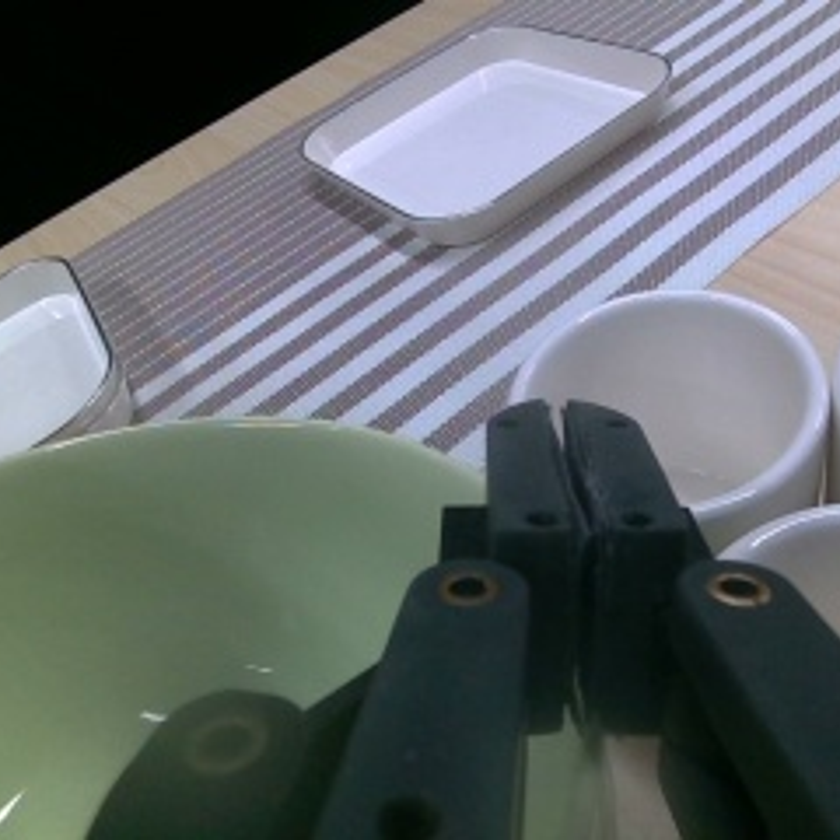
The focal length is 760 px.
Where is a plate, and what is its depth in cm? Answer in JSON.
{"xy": [467, 138], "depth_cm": 38.9}
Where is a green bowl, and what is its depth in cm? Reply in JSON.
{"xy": [148, 568], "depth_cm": 17.3}
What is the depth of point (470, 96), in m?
0.422
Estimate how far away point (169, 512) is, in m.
0.170
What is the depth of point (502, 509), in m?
0.081
